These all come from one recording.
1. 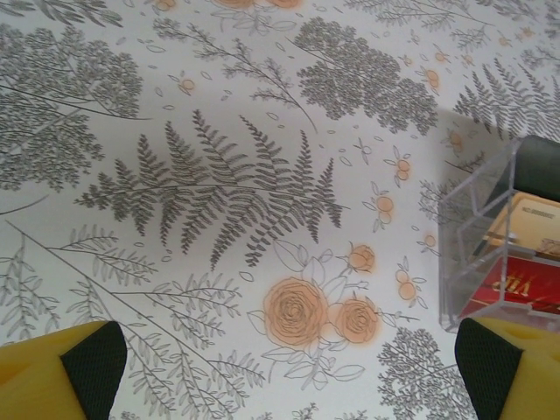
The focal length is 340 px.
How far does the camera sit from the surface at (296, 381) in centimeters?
19.3 centimetres
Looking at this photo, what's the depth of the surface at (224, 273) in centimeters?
19.8 centimetres
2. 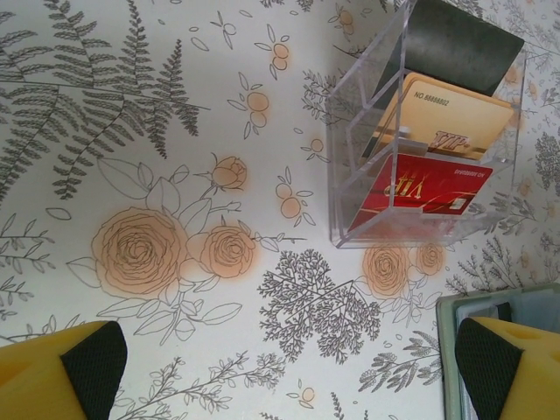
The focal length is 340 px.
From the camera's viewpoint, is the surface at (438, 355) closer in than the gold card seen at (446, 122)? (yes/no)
no
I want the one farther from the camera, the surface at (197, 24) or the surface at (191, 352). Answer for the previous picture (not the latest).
the surface at (197, 24)
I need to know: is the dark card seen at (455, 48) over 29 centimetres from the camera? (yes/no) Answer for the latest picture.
no
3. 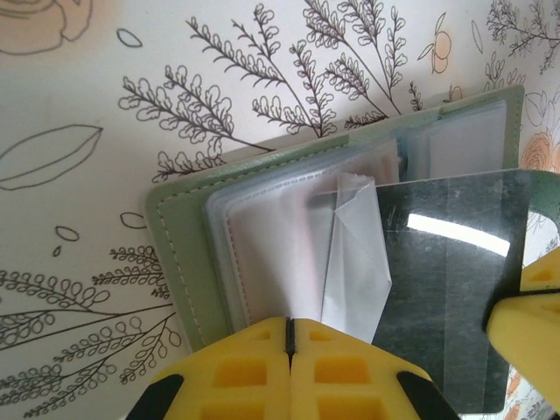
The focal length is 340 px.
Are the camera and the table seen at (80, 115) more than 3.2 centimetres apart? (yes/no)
yes
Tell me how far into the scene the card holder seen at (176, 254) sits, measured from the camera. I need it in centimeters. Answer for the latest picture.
8.0 centimetres
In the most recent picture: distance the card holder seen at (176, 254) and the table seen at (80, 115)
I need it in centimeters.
3.5 centimetres
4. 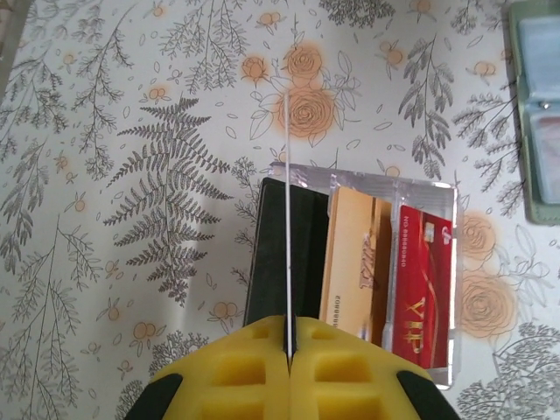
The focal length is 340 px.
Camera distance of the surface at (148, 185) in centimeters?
26.0 centimetres
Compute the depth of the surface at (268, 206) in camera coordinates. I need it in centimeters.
17.2 centimetres
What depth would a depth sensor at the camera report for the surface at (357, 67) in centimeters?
25.3 centimetres
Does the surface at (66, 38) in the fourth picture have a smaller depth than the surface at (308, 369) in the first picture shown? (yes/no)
no
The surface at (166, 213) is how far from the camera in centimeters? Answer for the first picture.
19.7 centimetres
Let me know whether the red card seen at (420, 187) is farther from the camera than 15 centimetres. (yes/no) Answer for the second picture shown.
yes
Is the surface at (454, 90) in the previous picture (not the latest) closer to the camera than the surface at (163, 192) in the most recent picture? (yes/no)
yes
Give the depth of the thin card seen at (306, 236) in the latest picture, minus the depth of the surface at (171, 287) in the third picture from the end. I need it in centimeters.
2.5 centimetres
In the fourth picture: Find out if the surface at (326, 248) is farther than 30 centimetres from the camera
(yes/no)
no
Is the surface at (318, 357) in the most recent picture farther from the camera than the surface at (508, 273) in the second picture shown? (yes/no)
no
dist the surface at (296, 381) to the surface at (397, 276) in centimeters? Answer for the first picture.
9.5 centimetres
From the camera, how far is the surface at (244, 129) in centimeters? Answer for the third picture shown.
8.4 centimetres
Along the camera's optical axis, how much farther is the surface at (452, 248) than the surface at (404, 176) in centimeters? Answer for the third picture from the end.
6.9 centimetres
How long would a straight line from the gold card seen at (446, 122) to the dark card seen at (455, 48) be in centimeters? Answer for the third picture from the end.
3.8 centimetres
